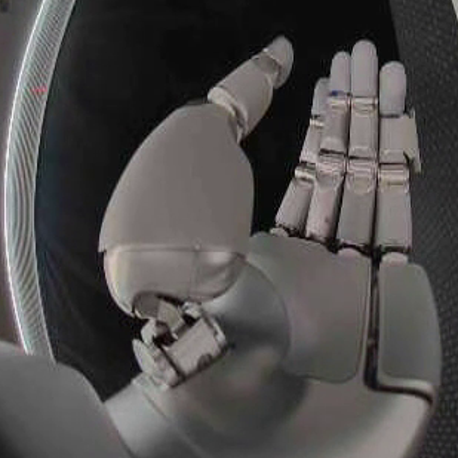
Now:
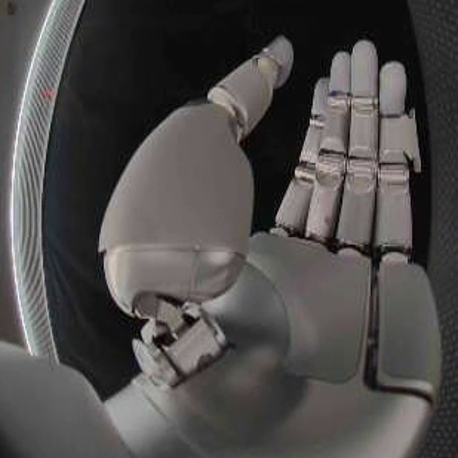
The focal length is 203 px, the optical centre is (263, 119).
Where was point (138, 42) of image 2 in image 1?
[131, 39]
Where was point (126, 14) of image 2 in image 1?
[119, 11]
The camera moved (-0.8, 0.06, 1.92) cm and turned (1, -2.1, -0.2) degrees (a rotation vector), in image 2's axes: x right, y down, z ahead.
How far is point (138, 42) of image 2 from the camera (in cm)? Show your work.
Same point in image 1: (131, 39)
Lens distortion: too large to triangulate
Estimated depth ~ 82.1 cm
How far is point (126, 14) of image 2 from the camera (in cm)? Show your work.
Same point in image 1: (119, 11)
Lens distortion: too large to triangulate
Estimated depth ~ 89.1 cm
